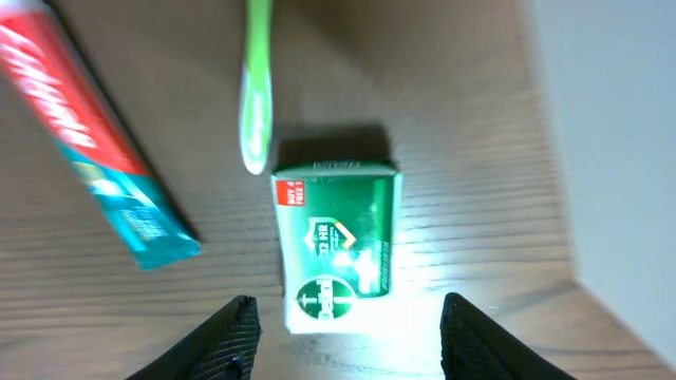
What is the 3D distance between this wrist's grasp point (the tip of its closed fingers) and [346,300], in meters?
0.065

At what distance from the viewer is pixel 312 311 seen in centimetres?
16.0

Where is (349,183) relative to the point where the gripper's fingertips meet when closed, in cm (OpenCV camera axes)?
(0.4, -3.7, 4.5)

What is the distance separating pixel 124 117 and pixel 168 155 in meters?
0.025

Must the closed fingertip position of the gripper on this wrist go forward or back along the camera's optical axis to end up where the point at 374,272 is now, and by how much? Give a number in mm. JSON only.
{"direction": "forward", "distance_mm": 58}

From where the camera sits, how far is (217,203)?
17.2cm

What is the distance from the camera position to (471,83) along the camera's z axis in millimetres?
154

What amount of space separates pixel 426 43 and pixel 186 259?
0.161 metres

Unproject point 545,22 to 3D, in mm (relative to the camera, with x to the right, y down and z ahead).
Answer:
(87, -72, 144)

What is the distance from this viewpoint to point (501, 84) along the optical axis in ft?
0.507

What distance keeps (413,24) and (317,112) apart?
0.181 feet

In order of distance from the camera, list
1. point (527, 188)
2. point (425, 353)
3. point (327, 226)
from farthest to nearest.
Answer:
1. point (425, 353)
2. point (527, 188)
3. point (327, 226)

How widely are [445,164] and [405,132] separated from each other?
26 millimetres

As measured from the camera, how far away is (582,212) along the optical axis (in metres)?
0.181

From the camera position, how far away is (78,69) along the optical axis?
138 millimetres

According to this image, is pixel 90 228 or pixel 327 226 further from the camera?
pixel 90 228

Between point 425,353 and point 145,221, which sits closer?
point 145,221

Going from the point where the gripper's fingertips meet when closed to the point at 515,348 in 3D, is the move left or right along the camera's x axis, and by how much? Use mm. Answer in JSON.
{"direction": "right", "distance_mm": 33}

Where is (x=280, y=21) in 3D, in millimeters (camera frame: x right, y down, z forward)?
(-25, -71, 142)

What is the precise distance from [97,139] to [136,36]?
4.6 centimetres

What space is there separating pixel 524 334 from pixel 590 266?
0.189ft

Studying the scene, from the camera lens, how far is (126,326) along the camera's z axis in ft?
0.659

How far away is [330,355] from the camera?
0.215m

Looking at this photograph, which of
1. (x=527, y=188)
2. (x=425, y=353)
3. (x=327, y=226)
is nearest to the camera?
(x=327, y=226)

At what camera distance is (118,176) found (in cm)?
15.0

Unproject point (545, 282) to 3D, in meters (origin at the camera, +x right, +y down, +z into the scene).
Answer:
(0.119, 0.053, 0.198)

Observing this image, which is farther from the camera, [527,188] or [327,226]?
[527,188]
